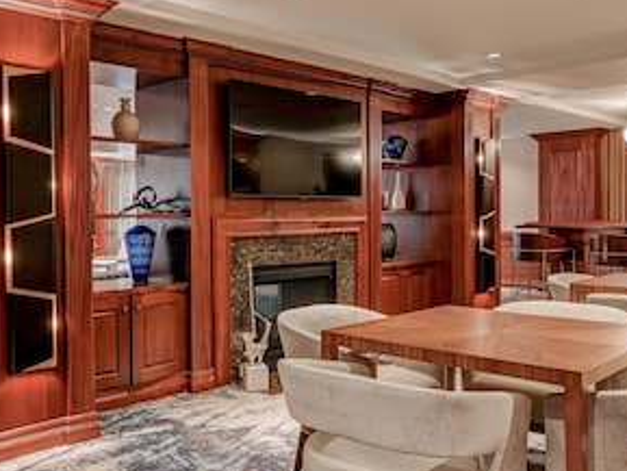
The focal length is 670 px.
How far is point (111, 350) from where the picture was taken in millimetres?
4424

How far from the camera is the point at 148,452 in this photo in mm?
3624

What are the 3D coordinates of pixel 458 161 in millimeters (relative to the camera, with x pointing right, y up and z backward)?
(1500, 774, -7091)

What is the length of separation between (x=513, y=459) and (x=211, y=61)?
12.2 feet

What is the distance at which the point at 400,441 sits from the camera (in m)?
1.97

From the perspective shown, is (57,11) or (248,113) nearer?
(57,11)

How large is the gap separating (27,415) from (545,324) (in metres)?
2.73

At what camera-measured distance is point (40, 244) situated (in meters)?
3.60

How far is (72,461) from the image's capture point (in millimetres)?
3488

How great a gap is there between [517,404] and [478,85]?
542cm

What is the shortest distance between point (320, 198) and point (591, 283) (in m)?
2.22

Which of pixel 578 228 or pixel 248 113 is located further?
pixel 578 228

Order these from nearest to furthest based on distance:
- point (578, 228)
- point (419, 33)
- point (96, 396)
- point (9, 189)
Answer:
point (9, 189) → point (96, 396) → point (419, 33) → point (578, 228)

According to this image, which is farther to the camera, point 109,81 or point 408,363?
point 109,81

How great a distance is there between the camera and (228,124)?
4980 mm

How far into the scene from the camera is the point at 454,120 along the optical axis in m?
7.15

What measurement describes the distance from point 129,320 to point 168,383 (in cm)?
57

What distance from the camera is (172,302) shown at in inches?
189

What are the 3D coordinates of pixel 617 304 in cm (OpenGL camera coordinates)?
(177, -40, -405)

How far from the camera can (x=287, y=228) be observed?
5.50 metres

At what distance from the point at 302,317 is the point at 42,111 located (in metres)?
1.81

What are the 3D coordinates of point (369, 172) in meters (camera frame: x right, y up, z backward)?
(0.52, 0.60, -6.37)

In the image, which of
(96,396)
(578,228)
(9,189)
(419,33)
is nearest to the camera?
(9,189)
